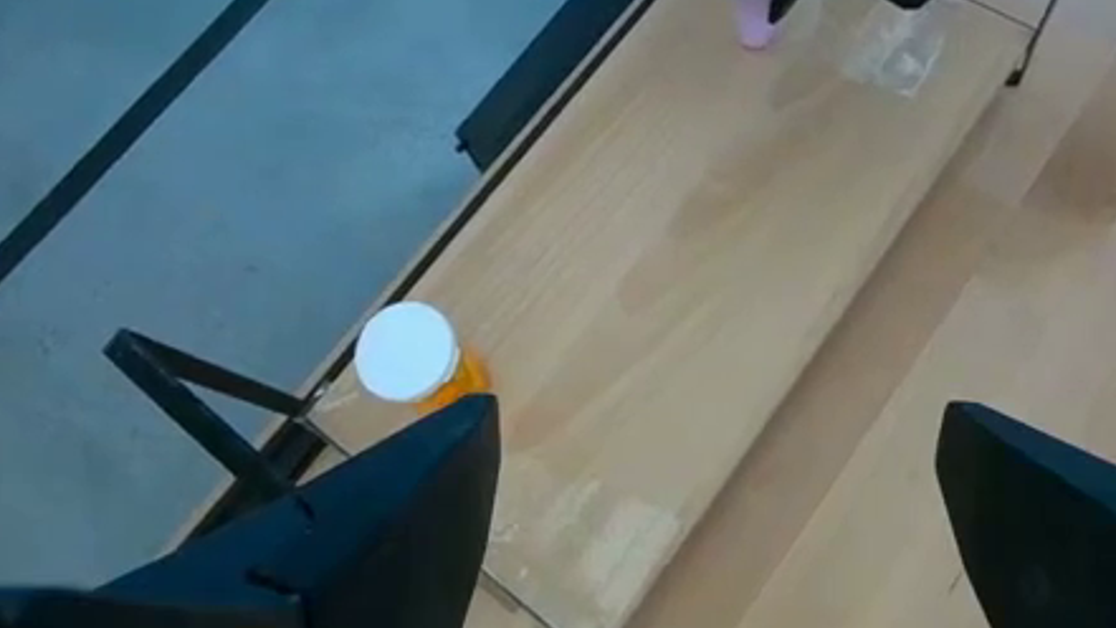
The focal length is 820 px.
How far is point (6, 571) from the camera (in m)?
1.364
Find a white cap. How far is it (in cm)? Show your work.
Pixel: (408, 355)
Edges: (355, 351), (459, 351)
Size in pixels = 459 − 355 = 104 px
Actual size ≈ 4.8 cm
Depth = focal length × actual size ÷ size in pixels = 820 × 4.8 ÷ 104 = 37.8 cm
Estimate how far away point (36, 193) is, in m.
1.631
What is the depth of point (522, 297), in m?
0.441
